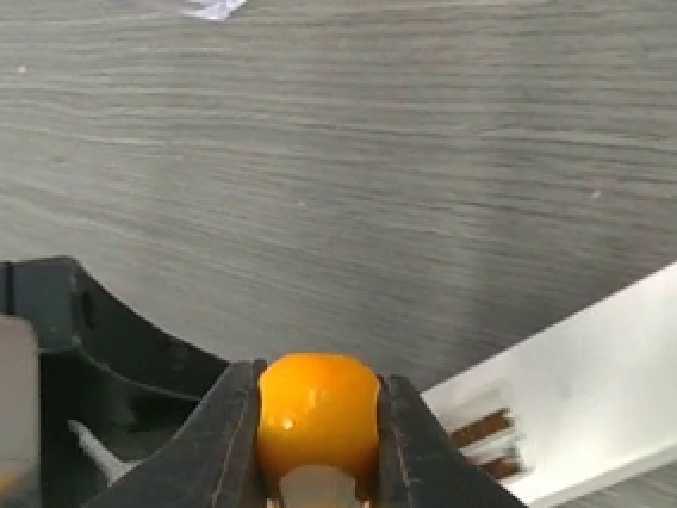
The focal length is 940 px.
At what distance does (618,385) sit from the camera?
198 millimetres

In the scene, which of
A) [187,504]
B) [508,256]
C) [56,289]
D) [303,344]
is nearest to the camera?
[187,504]

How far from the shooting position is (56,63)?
0.429 m

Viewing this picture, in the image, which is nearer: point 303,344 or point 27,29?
point 303,344

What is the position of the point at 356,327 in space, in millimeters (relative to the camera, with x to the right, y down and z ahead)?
(5, 23, 283)

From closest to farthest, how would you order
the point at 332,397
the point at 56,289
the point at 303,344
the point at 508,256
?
the point at 332,397 → the point at 56,289 → the point at 508,256 → the point at 303,344

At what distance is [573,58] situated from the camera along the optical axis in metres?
0.236

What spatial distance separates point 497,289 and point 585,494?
2.23 inches

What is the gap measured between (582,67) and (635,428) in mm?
91

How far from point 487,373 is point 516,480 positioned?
0.084 ft

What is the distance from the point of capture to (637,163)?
221mm

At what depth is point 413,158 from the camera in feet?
0.890

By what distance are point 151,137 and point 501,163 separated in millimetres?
169

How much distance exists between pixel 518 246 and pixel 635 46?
57 mm

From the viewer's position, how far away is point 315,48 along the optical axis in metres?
0.304

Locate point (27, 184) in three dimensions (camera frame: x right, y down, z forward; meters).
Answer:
(-0.147, -0.032, 0.441)

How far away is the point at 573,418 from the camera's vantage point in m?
0.205

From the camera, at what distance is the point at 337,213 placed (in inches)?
11.47

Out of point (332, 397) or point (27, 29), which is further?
point (27, 29)

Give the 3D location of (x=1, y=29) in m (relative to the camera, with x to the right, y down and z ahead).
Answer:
(-0.171, -0.113, 0.473)

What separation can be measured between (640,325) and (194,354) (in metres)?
0.101

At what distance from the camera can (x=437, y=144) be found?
265 mm
